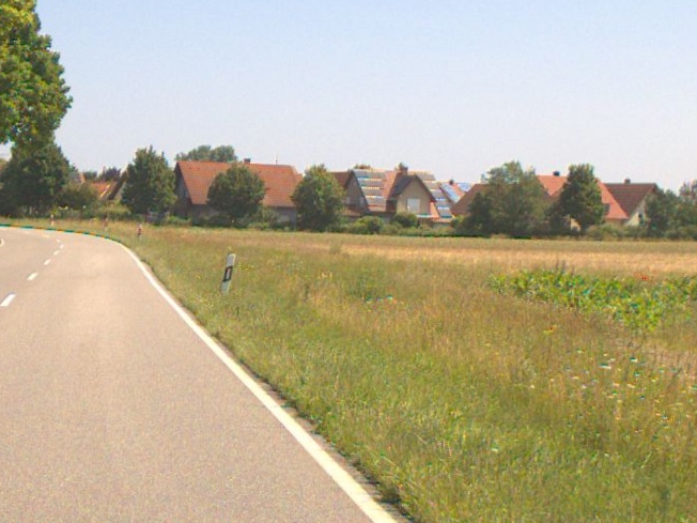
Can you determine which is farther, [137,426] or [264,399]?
[264,399]

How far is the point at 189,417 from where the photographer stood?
1343cm

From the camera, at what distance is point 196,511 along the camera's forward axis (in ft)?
29.7

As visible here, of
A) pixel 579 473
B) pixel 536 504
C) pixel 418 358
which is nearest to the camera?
pixel 536 504

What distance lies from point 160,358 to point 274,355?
2.68 metres

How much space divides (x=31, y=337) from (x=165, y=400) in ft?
24.5

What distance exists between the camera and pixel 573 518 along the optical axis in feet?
28.0

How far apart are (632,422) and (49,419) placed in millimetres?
4249

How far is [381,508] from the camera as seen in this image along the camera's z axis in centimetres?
944

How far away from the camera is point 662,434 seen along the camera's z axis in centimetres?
1162

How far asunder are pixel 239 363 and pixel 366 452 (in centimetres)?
788

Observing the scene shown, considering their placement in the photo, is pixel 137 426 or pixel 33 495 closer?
pixel 33 495

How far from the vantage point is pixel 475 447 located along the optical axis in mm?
11193

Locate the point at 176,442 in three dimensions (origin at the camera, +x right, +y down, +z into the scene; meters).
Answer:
(-1.18, 1.19, 11.86)

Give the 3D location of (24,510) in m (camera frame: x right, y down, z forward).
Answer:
(-1.71, 1.25, 9.00)

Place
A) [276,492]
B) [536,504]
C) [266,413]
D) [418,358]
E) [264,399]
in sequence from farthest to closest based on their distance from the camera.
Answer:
1. [418,358]
2. [264,399]
3. [266,413]
4. [276,492]
5. [536,504]

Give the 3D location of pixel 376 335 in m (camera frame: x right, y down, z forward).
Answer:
(0.32, 0.85, 21.09)

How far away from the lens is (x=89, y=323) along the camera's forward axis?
24.4 m

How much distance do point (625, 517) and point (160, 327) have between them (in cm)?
1576

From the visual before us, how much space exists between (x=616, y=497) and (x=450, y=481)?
4.57ft

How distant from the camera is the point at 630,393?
1252cm

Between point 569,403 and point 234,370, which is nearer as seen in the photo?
point 569,403

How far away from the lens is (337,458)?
1135cm
